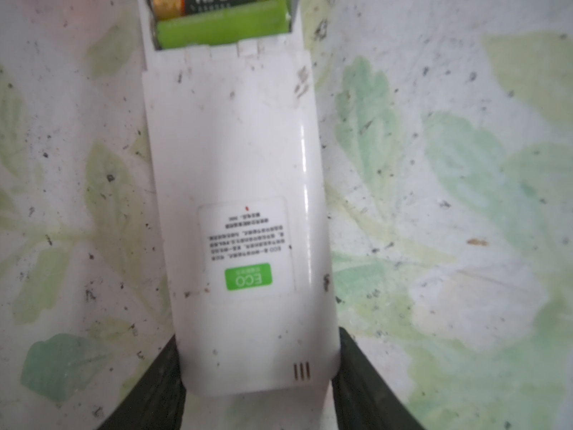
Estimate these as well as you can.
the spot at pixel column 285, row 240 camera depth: 7.9 centimeters.
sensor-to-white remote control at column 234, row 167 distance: 7.5 centimeters.
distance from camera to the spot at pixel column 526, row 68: 8.7 centimeters.
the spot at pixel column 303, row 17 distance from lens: 8.7 centimeters.
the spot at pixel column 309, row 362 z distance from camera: 8.3 centimeters.
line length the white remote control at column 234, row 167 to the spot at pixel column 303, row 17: 5.9 centimeters.
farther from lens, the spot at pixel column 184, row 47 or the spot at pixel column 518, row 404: The spot at pixel column 518, row 404.
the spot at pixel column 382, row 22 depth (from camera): 8.6 centimeters.
